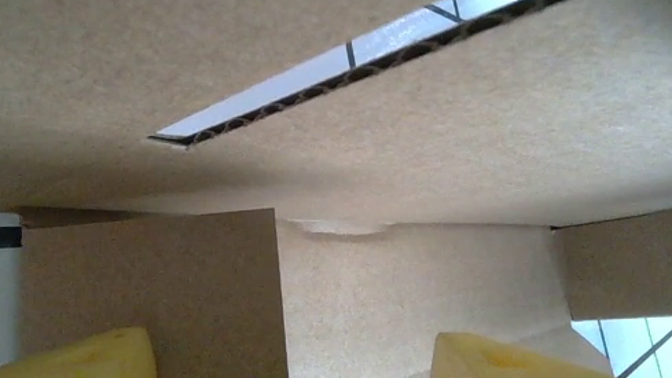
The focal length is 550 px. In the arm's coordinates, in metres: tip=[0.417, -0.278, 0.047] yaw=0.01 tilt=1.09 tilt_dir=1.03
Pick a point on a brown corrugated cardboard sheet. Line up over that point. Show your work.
Brown corrugated cardboard sheet: pixel (195, 279)
Going straight down, the gripper lands at: (273, 357)
Offset right in the image ≈ -0.011 m
Offset up in the image ≈ 0.014 m
Image right, in the arm's axes = (cos(yaw), sin(yaw)) = (cos(0.01), sin(0.01)) = (1.000, 0.010)
Image up, in the arm's axes = (-sin(yaw), cos(yaw)) = (-0.010, 1.000)
Move = offset right × image right + offset up × image up = -0.011 × (1.000, 0.010) + 0.014 × (-0.010, 1.000) = (-0.011, 0.014) m
Goal = tip + move = (0.417, -0.278) + (-0.011, 0.014) = (0.406, -0.264) m
Distance to move = √((-0.011)² + 0.014²) = 0.018 m
Already lined up (within 0.02 m)? 0.018 < 0.02, so yes
